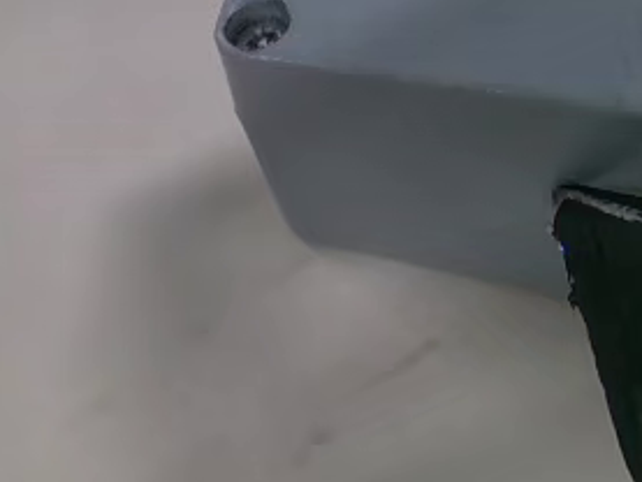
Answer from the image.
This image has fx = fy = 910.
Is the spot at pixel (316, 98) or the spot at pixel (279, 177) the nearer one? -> The spot at pixel (316, 98)
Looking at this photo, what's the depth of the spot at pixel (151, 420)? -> Around 14.5 cm
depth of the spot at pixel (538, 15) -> Around 9.2 cm
